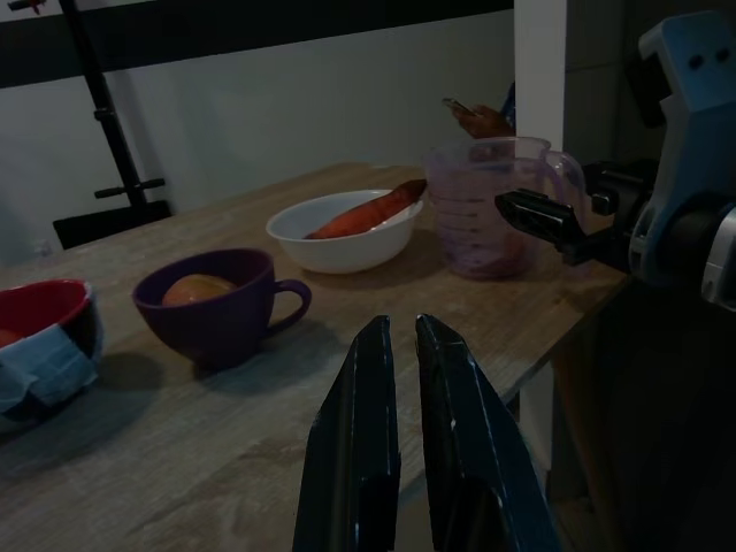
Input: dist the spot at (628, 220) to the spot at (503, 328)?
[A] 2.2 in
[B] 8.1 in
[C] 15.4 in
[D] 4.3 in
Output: [D] 4.3 in
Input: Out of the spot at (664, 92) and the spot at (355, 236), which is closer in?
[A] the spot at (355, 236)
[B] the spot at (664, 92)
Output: [B] the spot at (664, 92)
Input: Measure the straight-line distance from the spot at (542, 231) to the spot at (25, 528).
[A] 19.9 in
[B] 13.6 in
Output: [B] 13.6 in
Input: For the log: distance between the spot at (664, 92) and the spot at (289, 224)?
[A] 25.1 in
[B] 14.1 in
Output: [B] 14.1 in
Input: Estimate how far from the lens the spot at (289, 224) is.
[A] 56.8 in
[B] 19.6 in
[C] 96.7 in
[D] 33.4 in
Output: [B] 19.6 in
